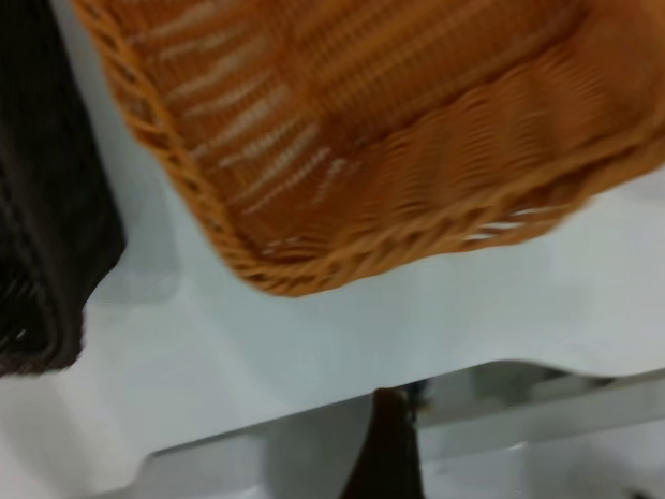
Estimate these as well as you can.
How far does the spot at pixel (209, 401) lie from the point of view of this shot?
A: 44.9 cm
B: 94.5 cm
A
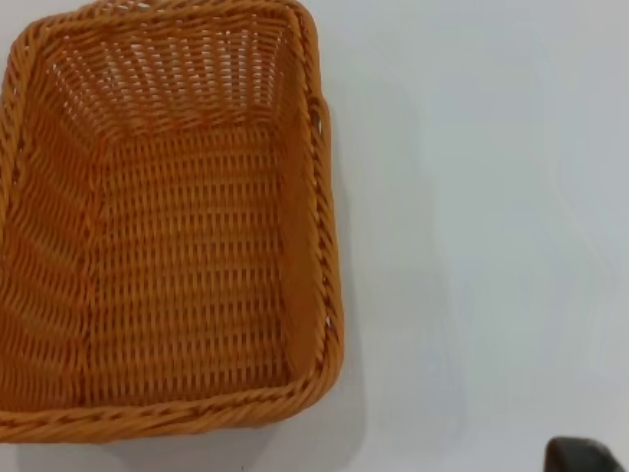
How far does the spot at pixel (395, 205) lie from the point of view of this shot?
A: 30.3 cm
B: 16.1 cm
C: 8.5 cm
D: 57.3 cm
D
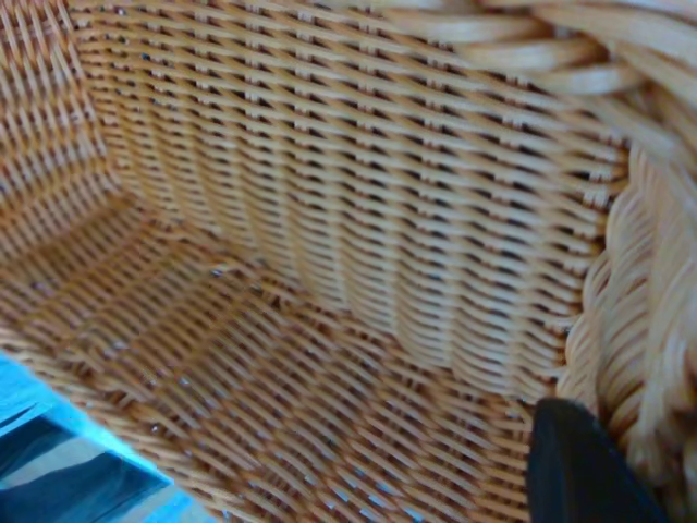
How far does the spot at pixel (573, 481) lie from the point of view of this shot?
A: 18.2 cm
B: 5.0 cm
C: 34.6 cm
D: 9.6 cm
D
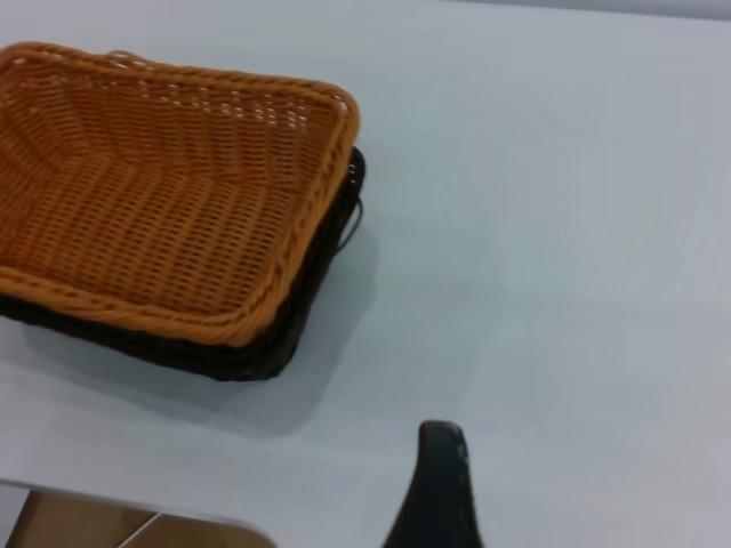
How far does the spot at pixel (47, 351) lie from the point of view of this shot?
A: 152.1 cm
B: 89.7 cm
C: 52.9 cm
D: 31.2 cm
C
